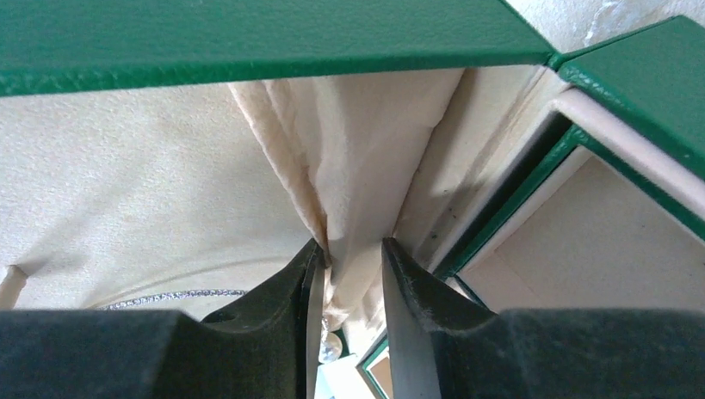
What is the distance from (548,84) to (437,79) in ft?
0.085

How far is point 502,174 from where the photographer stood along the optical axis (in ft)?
0.319

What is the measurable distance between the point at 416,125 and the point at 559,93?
3.8 centimetres

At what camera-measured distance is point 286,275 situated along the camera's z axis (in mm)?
101

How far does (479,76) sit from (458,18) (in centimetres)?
1.5

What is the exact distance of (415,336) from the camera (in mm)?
64

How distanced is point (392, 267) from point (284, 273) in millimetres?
31

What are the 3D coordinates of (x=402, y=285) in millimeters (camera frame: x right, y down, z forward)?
(13, 22, 94)

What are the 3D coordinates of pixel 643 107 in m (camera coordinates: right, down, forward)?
(0.055, -0.017, 0.069)

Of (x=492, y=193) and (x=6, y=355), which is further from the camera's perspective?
(x=492, y=193)

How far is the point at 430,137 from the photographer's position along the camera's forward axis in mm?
114

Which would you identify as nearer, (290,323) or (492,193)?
(290,323)

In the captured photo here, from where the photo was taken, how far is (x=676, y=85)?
0.246ft

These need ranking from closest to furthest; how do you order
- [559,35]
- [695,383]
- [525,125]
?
[695,383] → [525,125] → [559,35]

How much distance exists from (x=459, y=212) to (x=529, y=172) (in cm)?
2.5

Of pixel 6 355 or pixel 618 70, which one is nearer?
pixel 6 355

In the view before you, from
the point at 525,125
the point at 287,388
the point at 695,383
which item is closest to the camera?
the point at 695,383

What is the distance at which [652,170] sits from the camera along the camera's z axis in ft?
0.223

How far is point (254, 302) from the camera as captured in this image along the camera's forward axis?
82 millimetres

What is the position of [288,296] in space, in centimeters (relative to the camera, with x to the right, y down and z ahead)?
(-1.5, 2.2, 8.6)

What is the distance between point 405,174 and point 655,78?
6.9cm

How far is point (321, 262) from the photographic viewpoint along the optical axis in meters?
0.129

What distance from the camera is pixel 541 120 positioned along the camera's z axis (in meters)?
0.084
